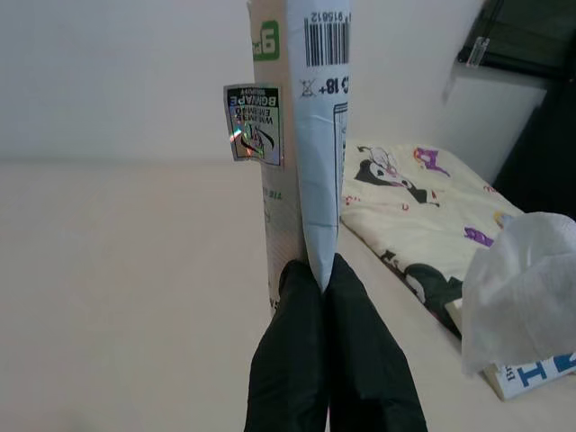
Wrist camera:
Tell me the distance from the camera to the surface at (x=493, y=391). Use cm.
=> I'd estimate 49.0 centimeters.
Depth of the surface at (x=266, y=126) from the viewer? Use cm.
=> 9.6 centimeters from the camera.
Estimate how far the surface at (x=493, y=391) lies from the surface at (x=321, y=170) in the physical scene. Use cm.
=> Somewhere around 54.4 centimeters.
